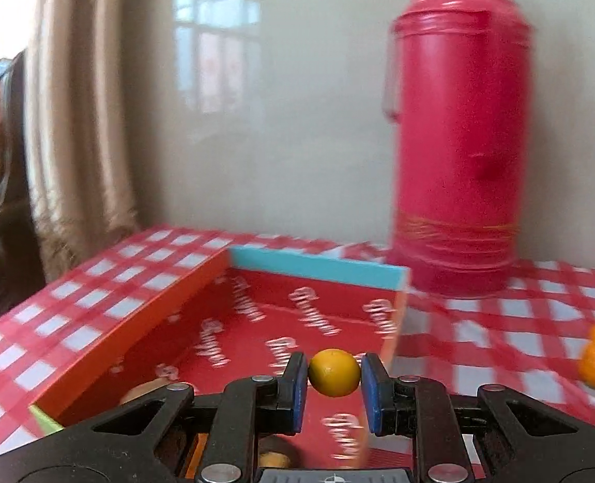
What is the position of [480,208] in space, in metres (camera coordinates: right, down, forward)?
(0.169, -0.032, 0.330)

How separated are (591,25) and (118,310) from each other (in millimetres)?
653

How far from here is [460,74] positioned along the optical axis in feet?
0.959

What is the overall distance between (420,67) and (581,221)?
0.309 meters

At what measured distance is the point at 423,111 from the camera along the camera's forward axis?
1.084ft

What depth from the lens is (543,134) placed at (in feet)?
1.325

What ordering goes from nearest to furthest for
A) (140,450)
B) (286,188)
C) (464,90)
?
(140,450)
(464,90)
(286,188)

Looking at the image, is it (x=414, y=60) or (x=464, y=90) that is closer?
(x=464, y=90)

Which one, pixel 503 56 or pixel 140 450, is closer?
pixel 140 450

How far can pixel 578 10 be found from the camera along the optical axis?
1.079 feet

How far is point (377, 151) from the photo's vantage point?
49.6 centimetres

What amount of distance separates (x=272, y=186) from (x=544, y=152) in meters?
0.384

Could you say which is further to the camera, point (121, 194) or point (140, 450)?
point (121, 194)

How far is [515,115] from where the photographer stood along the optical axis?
29.9cm

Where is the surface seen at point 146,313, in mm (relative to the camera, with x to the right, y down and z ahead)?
(-106, 49, 252)

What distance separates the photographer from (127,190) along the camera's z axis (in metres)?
0.621

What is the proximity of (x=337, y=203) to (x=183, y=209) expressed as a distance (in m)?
0.274

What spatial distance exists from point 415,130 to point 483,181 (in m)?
0.080

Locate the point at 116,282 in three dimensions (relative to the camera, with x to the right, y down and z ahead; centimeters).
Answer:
(-21.4, 4.5, 41.9)

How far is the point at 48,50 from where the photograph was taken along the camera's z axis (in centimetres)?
46.8

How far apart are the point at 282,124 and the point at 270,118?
2.1 cm

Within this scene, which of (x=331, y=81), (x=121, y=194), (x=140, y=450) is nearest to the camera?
(x=140, y=450)

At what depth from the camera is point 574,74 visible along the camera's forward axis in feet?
1.185
